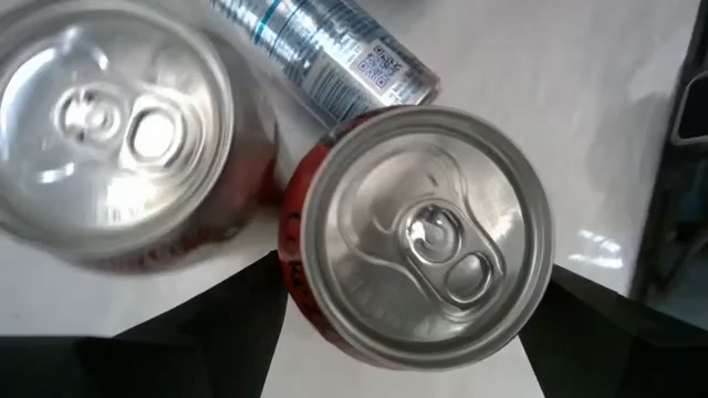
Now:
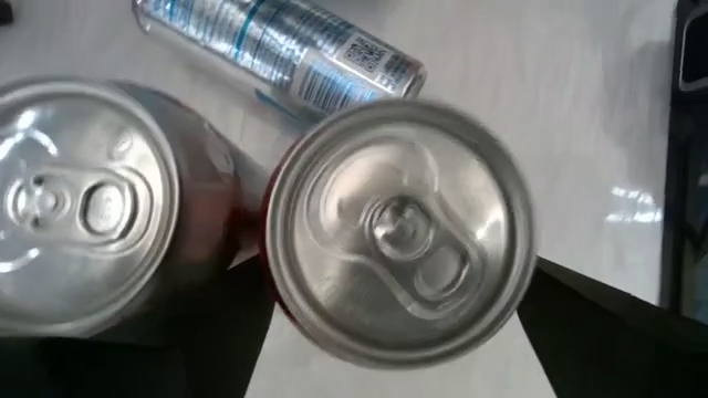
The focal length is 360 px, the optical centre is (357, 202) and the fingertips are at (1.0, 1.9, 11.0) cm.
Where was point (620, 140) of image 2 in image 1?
[603, 185]
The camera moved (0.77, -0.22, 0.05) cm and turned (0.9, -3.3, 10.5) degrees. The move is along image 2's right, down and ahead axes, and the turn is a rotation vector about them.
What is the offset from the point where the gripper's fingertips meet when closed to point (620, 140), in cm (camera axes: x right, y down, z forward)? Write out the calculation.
Same point in image 1: (603, 185)
Lens distortion: small
With the camera's turn undone = (603, 185) rotated by (-0.9, 3.3, -10.5) degrees = (627, 142)
Parallax in x = 627 - 620 = 7 px, too small to triangulate
Depth ~ 20.0 cm
Right of the camera ~ 14.8 cm
Down from the camera ~ -3.5 cm
From the fingertips = (right, down, depth) - fingertips = (14.8, -3.5, 20.0) - (1.0, 1.9, 11.0) = (13.8, -5.4, 9.0) cm
Between the fingers? no
